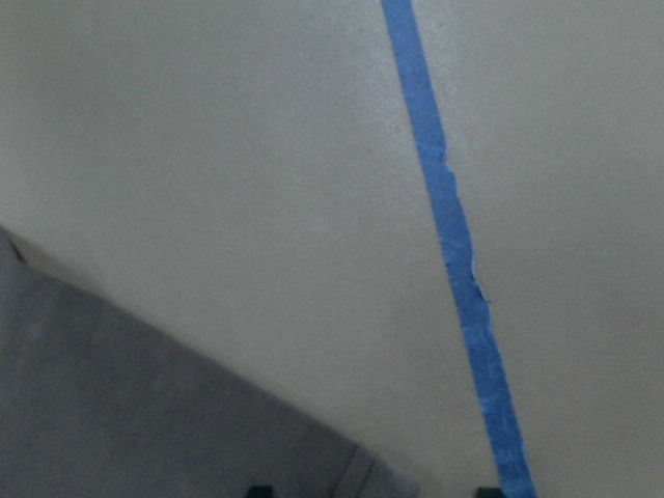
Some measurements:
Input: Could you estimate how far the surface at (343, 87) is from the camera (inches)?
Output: 6.8
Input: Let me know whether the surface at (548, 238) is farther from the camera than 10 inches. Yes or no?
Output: no
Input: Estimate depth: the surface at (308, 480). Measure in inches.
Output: 6.2
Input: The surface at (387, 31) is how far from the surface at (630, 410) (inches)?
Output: 5.9
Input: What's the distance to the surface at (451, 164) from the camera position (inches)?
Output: 6.5
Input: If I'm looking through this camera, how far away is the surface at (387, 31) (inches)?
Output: 6.8
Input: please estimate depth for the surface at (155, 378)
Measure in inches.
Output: 6.6
